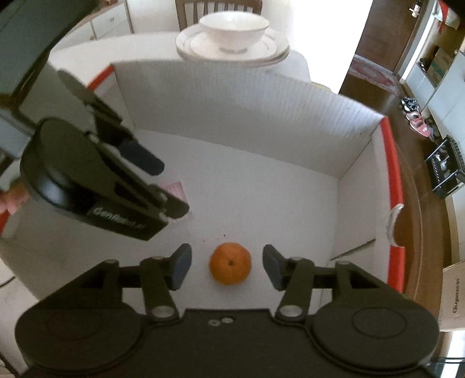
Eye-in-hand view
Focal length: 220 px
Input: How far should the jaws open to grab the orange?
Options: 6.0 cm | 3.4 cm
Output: 3.4 cm
